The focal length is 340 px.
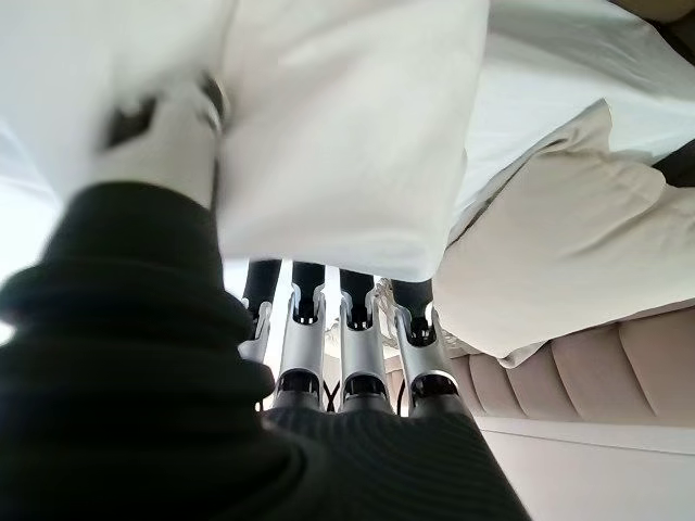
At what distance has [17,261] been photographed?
0.39m
